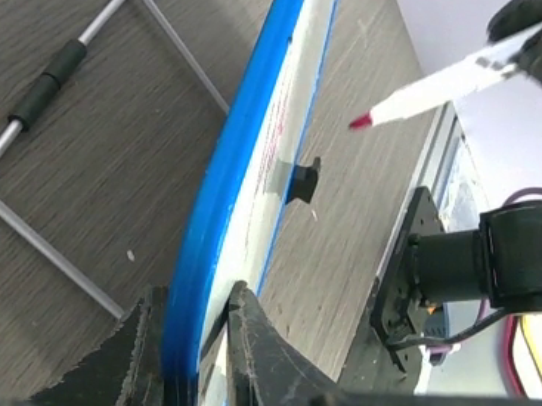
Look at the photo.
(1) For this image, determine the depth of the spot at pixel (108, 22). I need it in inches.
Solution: 11.2 inches
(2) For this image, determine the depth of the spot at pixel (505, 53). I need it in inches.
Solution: 6.4 inches
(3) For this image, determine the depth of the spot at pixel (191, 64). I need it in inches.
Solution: 13.1 inches
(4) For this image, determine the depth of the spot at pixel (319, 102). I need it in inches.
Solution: 18.4 inches
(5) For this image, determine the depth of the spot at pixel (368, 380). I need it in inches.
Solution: 17.9 inches
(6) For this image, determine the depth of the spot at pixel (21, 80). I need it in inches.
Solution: 9.3 inches
